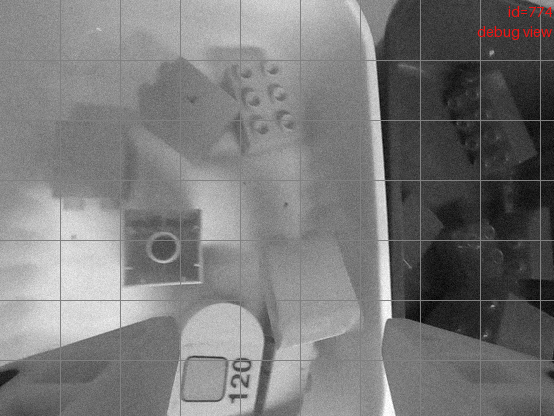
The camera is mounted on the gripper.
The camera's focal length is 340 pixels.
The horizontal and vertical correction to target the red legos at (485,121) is 143 millimetres right and 23 millimetres up.
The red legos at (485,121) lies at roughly 235 millimetres from the camera.
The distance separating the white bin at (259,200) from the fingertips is 115 millimetres.
